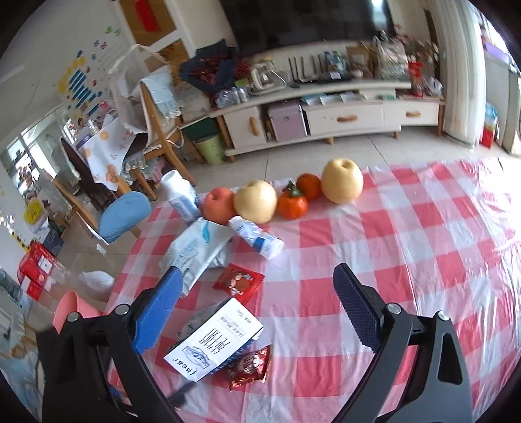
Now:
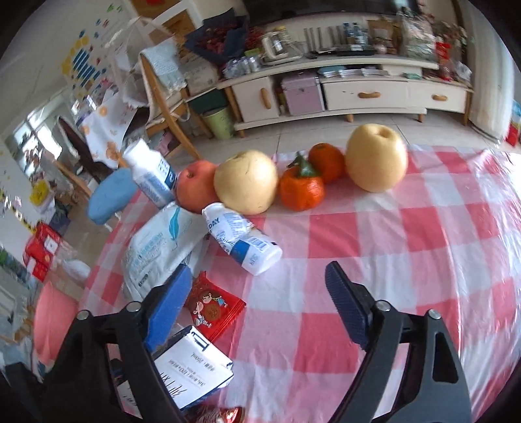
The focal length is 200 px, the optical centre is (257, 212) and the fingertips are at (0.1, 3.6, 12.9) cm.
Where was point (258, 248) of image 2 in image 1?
[269, 240]
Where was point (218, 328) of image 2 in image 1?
[247, 294]
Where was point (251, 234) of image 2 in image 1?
[263, 234]
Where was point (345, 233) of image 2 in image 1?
[323, 231]
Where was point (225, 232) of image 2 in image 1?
[248, 232]
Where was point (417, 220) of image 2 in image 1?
[372, 219]
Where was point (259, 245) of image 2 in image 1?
[270, 239]
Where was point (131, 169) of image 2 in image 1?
[165, 192]
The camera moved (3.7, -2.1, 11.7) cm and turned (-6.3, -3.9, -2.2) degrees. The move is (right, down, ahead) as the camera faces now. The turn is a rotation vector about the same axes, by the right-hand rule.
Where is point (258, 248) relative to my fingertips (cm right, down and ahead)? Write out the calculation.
Match in image 1: (269, 240)
Lens distortion: small
Without the rotation = (269, 240) rotated by (6.3, 3.9, 2.2) degrees = (282, 219)
Shift in y = 219 - 248 = -29 px
Pixels from centre = 219 - 212 = 7 px
Depth = (focal length × move down - pixels from centre × move ahead) / shift = (200 × (-2.1) - 7 × 11.7) / (-29) = (-420 - 81.9) / (-29) = -501.9 / (-29) = 17.3 cm
Right of the camera = (x - centre x) × depth / focal length = (258 - 257) × 17.3 / 200 = 0.1 cm
Down from the camera = (y - centre y) × depth / focal length = (248 - 212) × 17.3 / 200 = 3.1 cm
From the fingertips = (right, down, depth) - fingertips = (0.1, 3.1, 17.3) - (0.1, 3.6, 12.9) = (0.0, -0.5, 4.4) cm
If I closed now, would that point be between the fingertips? no
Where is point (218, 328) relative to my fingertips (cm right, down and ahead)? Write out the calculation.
Match in image 1: (247, 294)
Lens distortion: too large to triangulate
Estimated depth ≈ 16.1 cm
Right of the camera ≈ -3.6 cm
Down from the camera ≈ 10.8 cm
From the fingertips = (right, down, depth) - fingertips = (-3.6, 10.8, 16.1) - (0.1, 3.6, 12.9) = (-3.7, 7.2, 3.2) cm
If I closed now, would that point be between the fingertips? no
